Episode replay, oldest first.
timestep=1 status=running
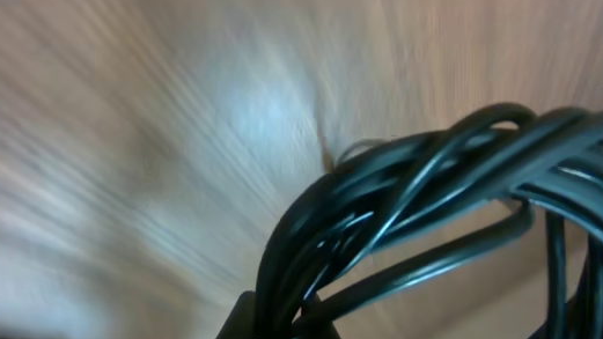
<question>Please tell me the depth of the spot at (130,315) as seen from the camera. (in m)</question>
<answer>Looks like 0.291 m.</answer>
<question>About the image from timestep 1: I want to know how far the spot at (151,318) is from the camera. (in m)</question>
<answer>Looks like 0.306 m.</answer>
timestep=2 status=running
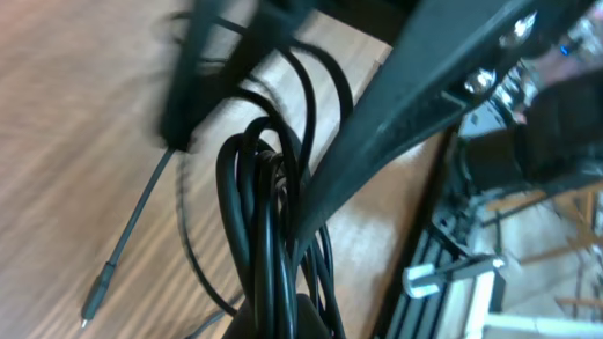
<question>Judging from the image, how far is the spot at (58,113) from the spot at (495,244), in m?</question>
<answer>2.048 m or so.</answer>
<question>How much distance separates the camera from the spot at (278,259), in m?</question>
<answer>Looks like 0.078 m.</answer>
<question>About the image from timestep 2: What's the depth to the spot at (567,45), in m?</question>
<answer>That's 2.137 m.</answer>
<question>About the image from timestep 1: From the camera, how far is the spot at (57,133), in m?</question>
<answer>The depth is 0.175 m.</answer>
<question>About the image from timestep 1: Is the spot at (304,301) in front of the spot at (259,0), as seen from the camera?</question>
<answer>Yep</answer>
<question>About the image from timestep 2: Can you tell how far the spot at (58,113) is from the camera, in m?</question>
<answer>Looks like 0.231 m.</answer>
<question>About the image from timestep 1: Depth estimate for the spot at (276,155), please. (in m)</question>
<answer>Close to 0.248 m.</answer>
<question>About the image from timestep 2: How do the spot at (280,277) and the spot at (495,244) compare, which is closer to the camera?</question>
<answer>The spot at (280,277), it seems.</answer>
